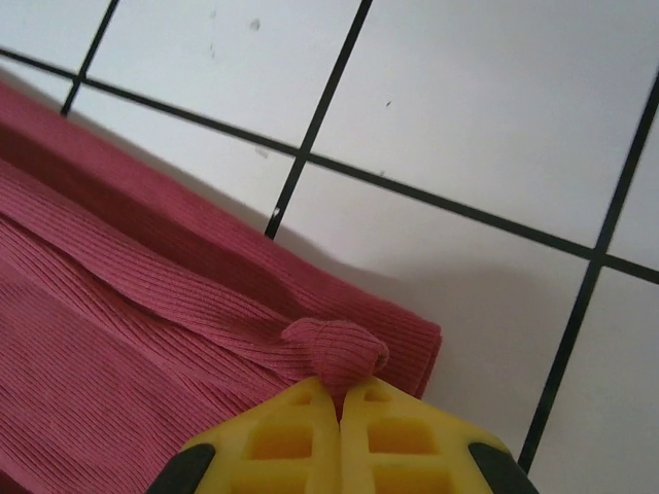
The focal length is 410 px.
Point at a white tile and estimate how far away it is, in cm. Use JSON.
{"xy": [501, 108], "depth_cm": 13.3}
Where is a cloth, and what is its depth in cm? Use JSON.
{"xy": [157, 318], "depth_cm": 13.0}
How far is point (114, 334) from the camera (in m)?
0.13
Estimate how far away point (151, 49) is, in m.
0.16
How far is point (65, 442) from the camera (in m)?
0.14
